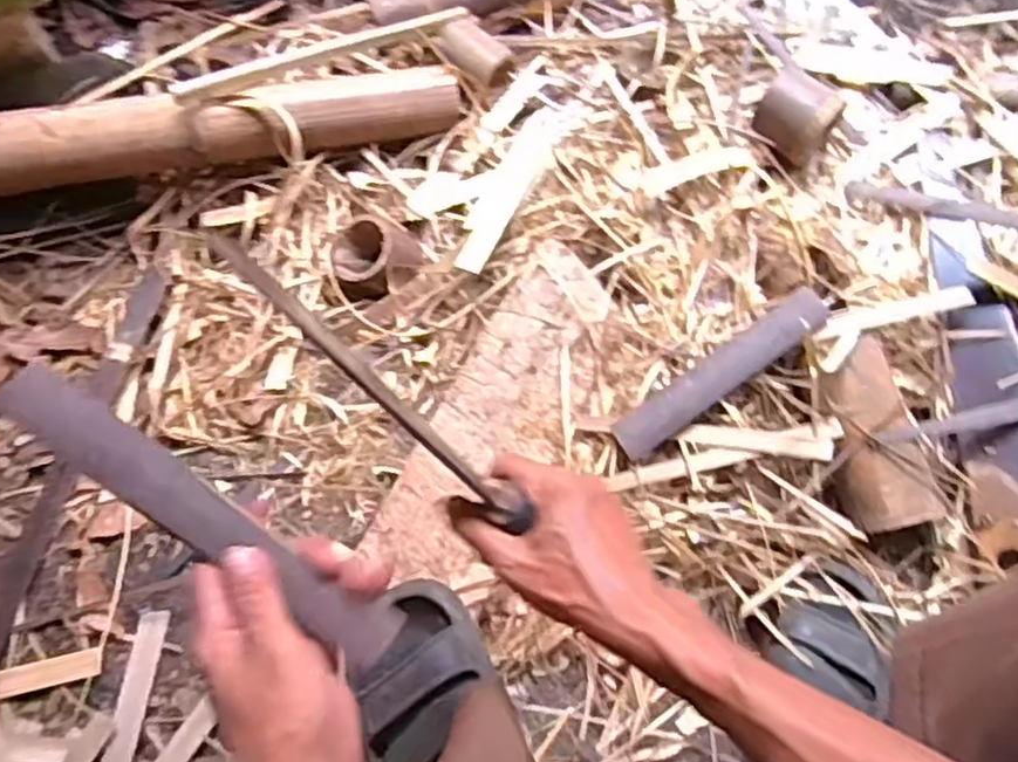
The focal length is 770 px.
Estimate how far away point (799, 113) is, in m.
0.809
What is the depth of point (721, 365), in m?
0.692
